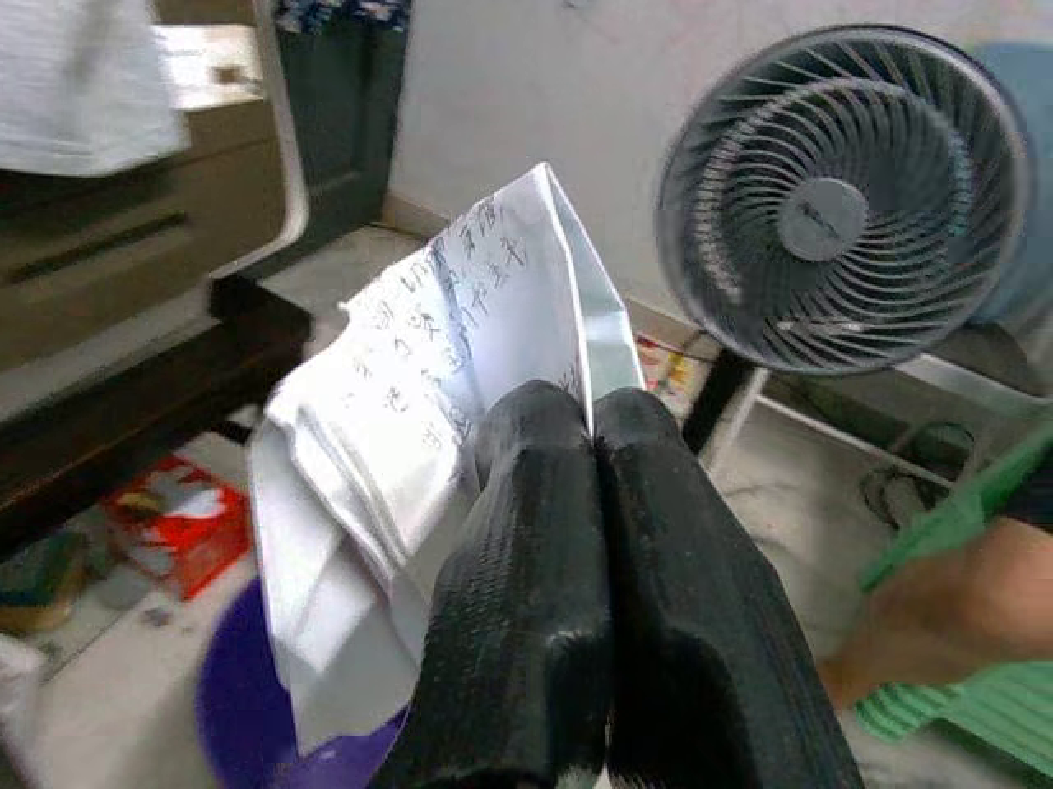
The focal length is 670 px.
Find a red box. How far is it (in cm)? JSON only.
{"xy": [176, 521], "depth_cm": 83.8}
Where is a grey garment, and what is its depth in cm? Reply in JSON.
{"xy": [86, 102], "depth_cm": 34.8}
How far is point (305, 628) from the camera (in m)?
0.117
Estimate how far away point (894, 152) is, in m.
0.489
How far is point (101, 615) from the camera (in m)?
0.836
